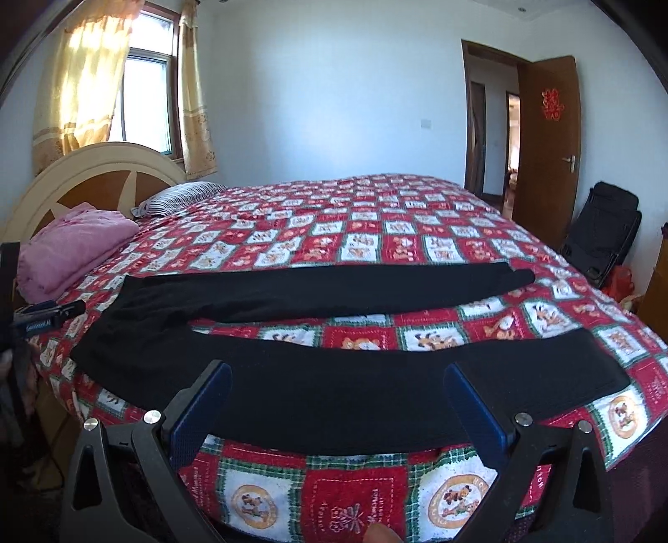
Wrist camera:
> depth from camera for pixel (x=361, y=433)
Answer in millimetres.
Roughly 209 mm
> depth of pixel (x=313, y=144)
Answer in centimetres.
Roughly 218 cm
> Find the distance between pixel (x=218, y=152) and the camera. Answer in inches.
Roughly 87 in
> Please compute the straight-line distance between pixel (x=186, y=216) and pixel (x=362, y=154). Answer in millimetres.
Roughly 1778 mm
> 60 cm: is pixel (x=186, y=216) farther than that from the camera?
Yes
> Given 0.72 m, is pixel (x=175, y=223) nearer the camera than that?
No
